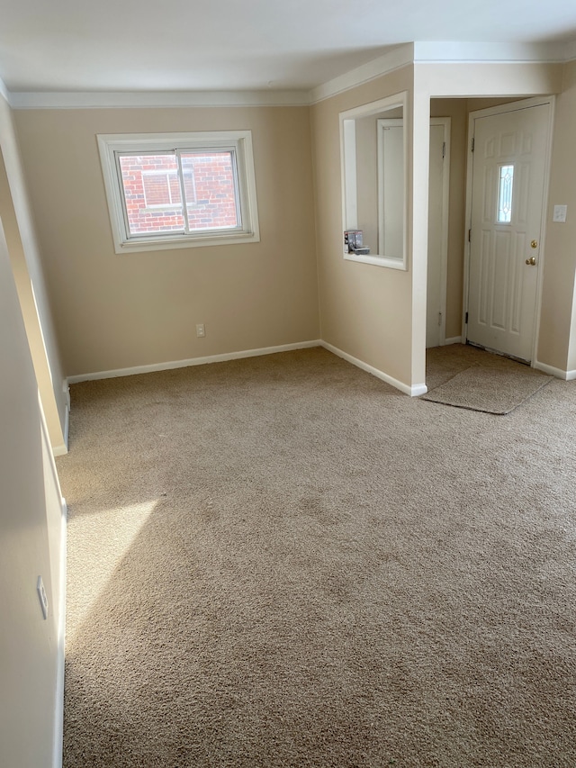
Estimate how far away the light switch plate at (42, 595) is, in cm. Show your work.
Opposite edges: (38, 576), (46, 618)
Physical span: about 14.2 cm
Apparent span = sqrt((46 - 38)^2 + (618 - 576)^2) = 43 px
Focal length: about 550 px
Distance from the camera = focal length * physical span / apparent span = 550 * 14.2 / 43 = 181.6 cm
